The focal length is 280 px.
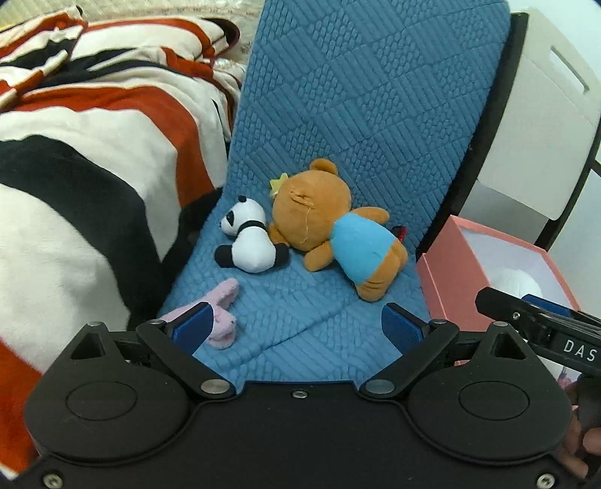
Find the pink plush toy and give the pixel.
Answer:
(218, 318)

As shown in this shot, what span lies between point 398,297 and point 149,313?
1.112 feet

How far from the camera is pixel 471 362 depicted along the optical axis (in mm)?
63

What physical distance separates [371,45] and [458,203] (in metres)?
0.28

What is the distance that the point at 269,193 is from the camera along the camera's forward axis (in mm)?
448

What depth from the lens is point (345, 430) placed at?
1.84 inches

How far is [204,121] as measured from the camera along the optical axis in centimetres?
41.3

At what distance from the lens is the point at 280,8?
0.938ft

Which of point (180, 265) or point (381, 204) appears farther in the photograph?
point (381, 204)

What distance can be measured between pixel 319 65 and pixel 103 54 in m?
0.48

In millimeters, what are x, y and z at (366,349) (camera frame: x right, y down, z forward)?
(81, 137, 322)

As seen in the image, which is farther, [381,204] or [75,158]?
[381,204]

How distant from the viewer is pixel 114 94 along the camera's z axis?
311mm

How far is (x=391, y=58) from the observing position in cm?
31.8

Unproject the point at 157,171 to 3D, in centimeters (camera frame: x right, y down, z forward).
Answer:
(-16.2, -7.5, 28.6)

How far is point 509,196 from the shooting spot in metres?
0.40

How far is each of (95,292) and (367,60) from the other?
0.41 meters

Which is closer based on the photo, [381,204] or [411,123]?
[411,123]
